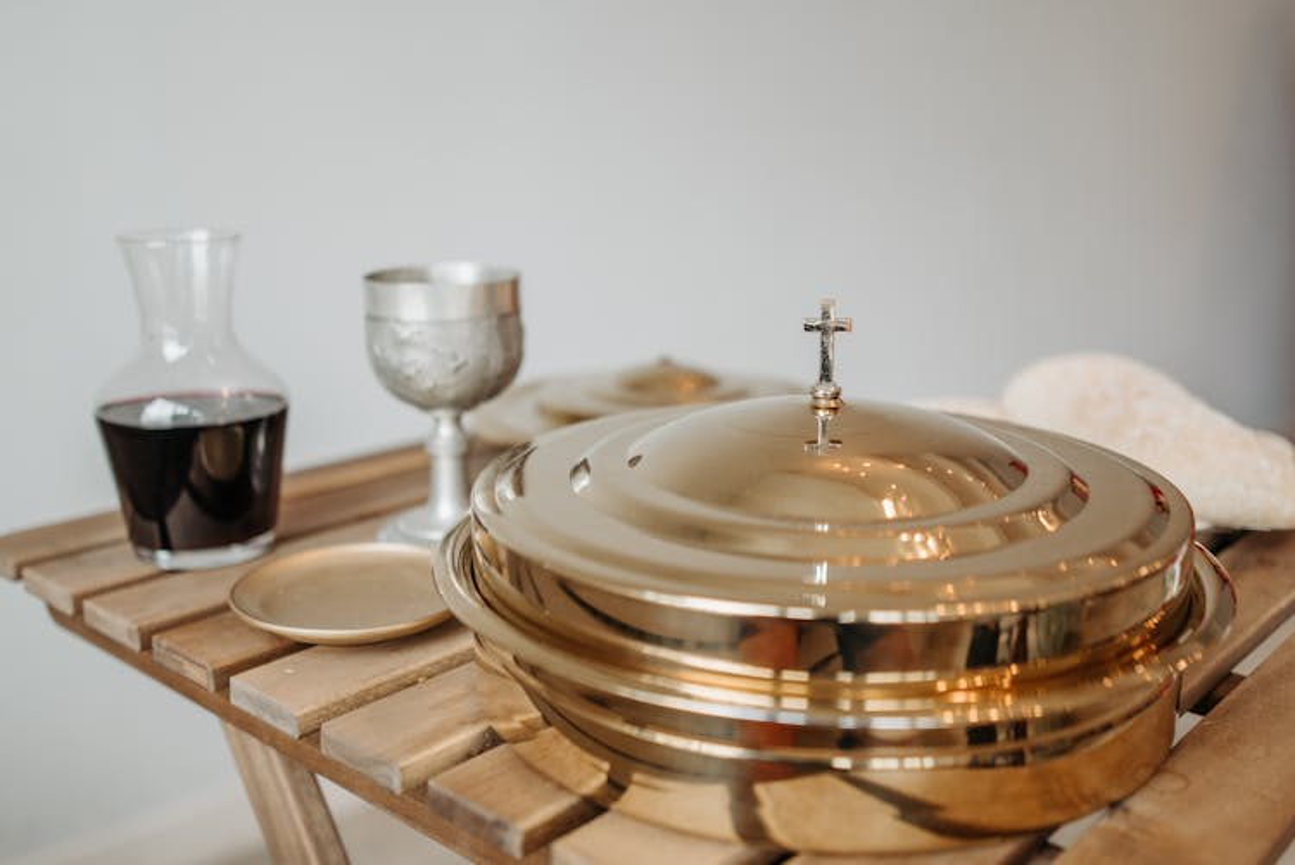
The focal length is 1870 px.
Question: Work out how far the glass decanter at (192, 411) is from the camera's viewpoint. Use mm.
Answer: 1023 mm.

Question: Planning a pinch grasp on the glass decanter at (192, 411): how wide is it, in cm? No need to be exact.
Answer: 10 cm.

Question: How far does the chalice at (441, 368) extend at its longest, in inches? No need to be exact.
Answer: 6 in.

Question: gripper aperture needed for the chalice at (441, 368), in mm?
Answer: 79 mm.

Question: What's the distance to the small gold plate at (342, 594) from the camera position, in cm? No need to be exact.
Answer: 96 cm.

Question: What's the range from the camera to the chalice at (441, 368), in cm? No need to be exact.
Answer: 102 cm.

